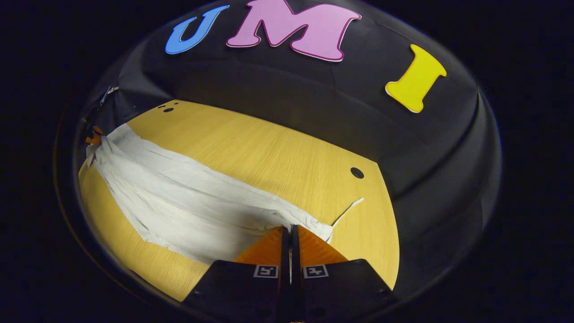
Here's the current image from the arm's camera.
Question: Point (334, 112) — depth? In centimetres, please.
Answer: 43.0 cm

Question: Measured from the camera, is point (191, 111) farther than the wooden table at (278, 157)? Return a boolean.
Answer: true

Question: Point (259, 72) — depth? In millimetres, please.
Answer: 366 mm

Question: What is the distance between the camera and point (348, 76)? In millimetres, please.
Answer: 315 mm

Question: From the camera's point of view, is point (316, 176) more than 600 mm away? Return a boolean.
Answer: false

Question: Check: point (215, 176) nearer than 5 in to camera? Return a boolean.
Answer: false

